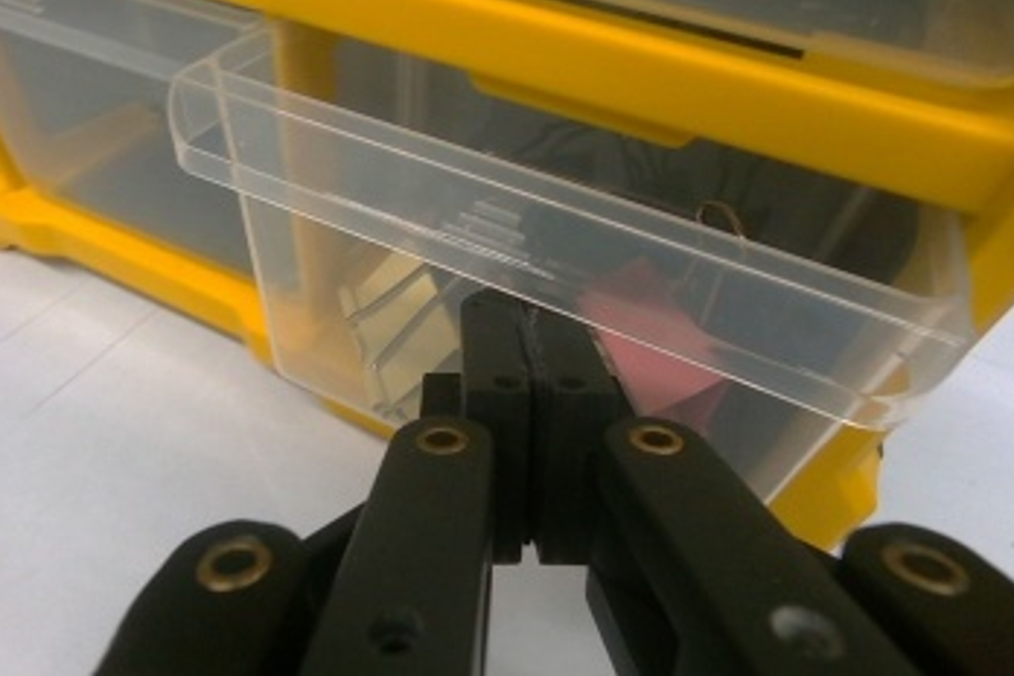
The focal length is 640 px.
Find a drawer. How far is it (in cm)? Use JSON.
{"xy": [761, 278], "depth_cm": 7.2}
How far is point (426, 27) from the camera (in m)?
0.10
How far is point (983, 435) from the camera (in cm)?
19.8
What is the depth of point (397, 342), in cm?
14.7
